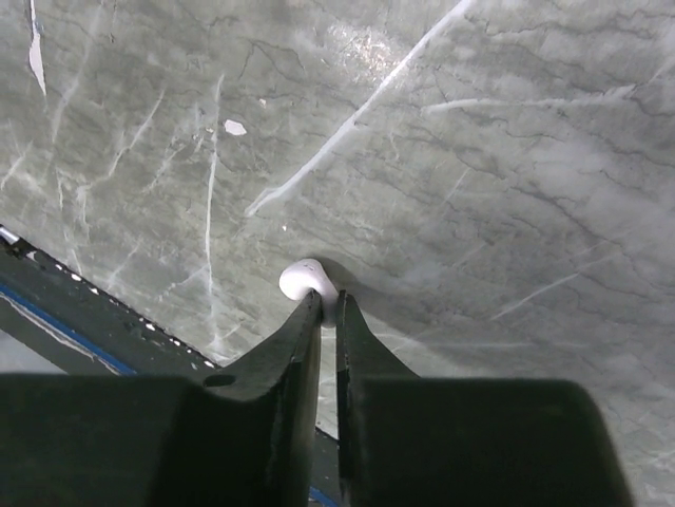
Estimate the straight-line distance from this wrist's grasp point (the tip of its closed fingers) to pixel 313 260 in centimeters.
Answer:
1.7

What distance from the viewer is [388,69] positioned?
0.108 m

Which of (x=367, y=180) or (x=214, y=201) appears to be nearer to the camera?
(x=367, y=180)

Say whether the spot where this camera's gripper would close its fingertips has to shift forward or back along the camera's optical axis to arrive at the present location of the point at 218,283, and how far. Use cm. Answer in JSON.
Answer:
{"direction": "forward", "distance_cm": 3.4}

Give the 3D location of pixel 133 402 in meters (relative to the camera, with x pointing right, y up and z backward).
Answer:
(-0.017, -0.012, -0.032)

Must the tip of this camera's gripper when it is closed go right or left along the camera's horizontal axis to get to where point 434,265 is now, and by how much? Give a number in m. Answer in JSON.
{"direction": "right", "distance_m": 0.034}

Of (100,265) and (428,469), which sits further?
(100,265)

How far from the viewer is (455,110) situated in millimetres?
107

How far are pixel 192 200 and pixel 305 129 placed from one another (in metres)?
0.062

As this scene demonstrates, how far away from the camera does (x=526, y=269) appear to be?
0.123m

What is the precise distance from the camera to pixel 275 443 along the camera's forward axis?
0.054 meters

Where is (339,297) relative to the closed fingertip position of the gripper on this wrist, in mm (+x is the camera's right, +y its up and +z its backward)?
(3, 3, 9)

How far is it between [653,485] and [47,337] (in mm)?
341

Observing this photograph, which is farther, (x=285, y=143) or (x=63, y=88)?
(x=63, y=88)

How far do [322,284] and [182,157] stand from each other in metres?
0.069

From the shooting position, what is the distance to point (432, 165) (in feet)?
0.384

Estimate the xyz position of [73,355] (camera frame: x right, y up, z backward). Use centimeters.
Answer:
(-18.4, -7.0, -27.8)

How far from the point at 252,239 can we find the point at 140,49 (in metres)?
0.074

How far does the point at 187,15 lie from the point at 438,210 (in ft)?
0.309

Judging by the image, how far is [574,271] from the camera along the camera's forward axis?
0.385 feet

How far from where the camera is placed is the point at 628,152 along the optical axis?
0.097 metres

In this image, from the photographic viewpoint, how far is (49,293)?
0.827ft

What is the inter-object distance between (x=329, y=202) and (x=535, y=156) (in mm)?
63

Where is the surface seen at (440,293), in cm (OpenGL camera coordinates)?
(3.2, -1.4, -13.9)

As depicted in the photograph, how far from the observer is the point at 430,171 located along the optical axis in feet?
0.388

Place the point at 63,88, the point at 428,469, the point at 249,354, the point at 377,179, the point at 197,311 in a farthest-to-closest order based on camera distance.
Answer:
the point at 197,311 → the point at 63,88 → the point at 377,179 → the point at 249,354 → the point at 428,469

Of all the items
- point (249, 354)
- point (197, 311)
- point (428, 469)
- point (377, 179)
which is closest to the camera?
point (428, 469)
